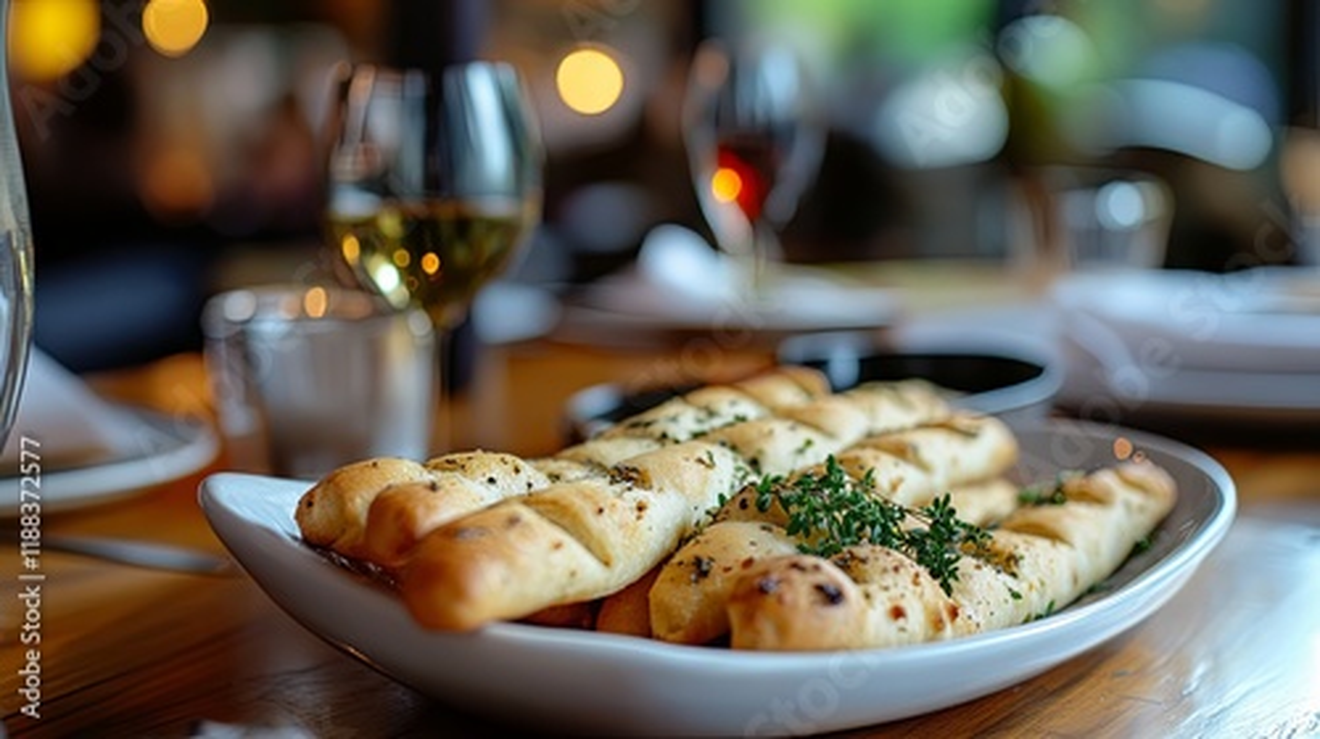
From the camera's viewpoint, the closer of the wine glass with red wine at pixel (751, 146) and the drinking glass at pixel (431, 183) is the drinking glass.
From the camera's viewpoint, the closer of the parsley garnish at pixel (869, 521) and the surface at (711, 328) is the parsley garnish at pixel (869, 521).
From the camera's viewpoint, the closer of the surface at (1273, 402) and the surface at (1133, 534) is the surface at (1133, 534).
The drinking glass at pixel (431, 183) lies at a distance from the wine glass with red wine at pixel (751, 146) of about 350 mm.
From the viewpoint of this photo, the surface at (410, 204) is 939 mm away.
